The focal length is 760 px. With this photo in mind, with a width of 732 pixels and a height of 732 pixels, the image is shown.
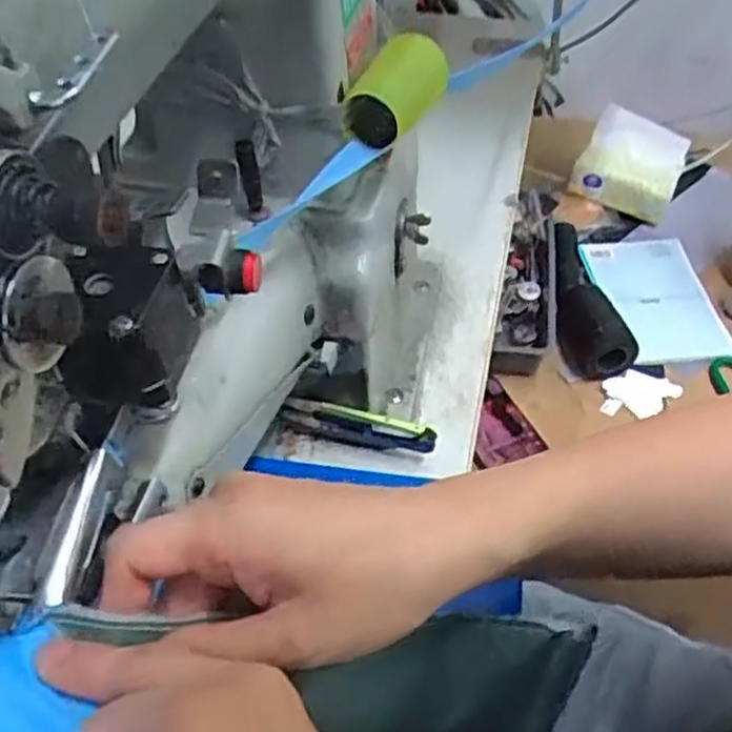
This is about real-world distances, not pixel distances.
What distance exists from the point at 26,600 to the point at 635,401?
0.75m

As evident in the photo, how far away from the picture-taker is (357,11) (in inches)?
16.43

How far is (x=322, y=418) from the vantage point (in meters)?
0.53

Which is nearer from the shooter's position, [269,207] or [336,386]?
[269,207]

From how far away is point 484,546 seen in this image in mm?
293

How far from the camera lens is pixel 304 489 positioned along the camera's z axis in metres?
0.29

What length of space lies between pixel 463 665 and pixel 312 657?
0.293 feet

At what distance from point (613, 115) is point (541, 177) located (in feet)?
0.59

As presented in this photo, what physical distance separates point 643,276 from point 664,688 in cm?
60.1

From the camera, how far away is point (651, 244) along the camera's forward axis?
1038mm

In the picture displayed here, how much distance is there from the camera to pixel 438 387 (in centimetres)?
57.4

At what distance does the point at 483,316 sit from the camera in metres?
0.63

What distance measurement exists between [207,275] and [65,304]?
106mm

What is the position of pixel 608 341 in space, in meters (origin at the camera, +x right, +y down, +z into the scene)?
(0.281, -0.029, 0.883)

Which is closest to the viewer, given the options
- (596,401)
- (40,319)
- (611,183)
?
(40,319)

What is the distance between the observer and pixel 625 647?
54.8 cm

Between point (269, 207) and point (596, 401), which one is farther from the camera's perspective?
point (596, 401)

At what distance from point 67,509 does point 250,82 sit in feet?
0.78

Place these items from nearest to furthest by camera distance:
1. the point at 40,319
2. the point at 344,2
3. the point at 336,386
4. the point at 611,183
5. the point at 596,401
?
the point at 40,319 → the point at 344,2 → the point at 336,386 → the point at 596,401 → the point at 611,183

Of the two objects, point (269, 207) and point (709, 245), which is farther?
point (709, 245)

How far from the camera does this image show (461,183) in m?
0.73

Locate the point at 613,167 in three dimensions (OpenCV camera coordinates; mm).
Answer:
(349, -279, 1072)

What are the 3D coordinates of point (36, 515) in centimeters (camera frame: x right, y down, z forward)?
(-13.2, 6.0, 30.5)
